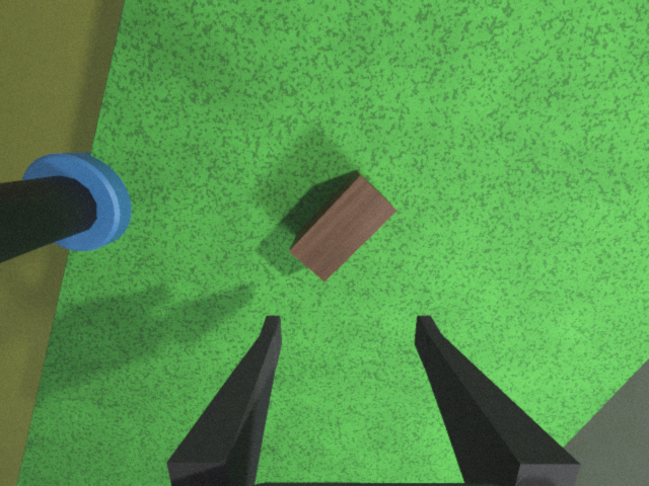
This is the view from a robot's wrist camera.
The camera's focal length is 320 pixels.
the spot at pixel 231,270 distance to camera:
321 millimetres
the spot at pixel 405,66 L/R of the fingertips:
right
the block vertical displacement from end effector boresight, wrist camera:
up 23 millimetres
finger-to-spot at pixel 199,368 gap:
276 millimetres
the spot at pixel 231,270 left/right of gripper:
left
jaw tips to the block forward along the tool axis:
107 millimetres
